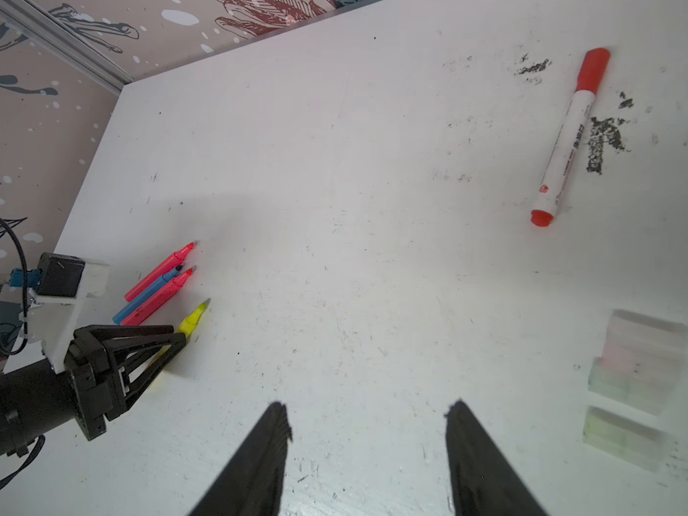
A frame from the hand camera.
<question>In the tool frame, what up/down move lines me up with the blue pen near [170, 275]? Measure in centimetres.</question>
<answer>The TCP, moving up or down in gripper coordinates to center on the blue pen near [170, 275], needs to go 14.9 cm down.</answer>
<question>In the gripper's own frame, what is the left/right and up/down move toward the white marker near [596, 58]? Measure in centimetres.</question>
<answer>Go 18.7 cm to the right and 8.2 cm up.</answer>
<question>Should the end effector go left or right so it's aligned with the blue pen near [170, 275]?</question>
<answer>That's left.</answer>
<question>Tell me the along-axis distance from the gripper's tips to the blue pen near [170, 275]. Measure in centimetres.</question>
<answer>I'd say 28.8 cm.</answer>
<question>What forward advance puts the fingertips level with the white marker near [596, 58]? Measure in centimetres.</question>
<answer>Estimated 23.1 cm.</answer>
